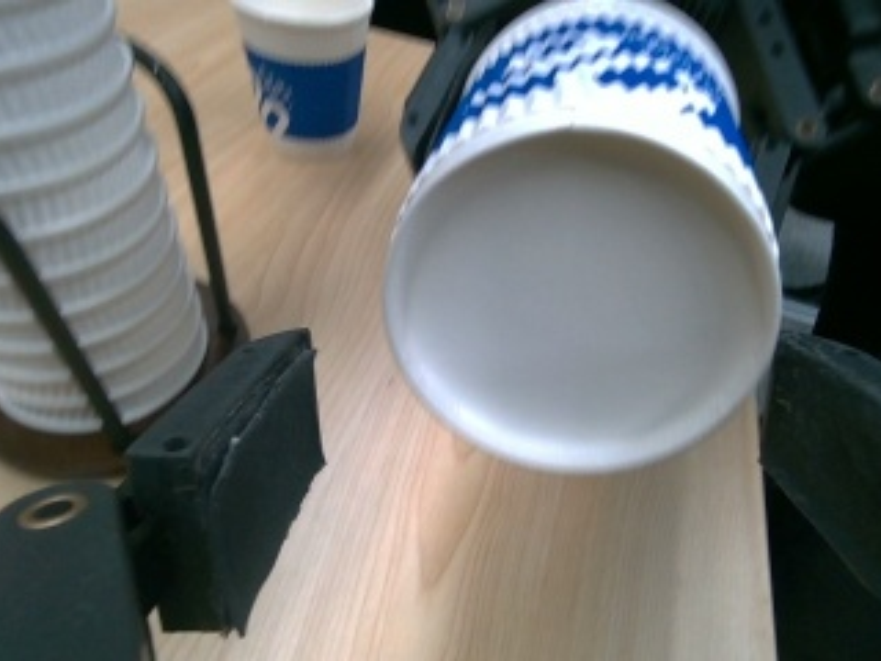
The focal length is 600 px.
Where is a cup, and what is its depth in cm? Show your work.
Position in the image: (304, 34)
Edge pixels: (254, 77), (362, 77)
Apparent size = 362 − 254 = 108 px
Real size ≈ 6.2 cm
Distance = focal length × real size / apparent size = 600 × 6.2 / 108 = 34.4 cm
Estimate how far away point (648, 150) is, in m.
0.084
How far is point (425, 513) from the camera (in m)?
0.233
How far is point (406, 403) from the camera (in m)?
0.267
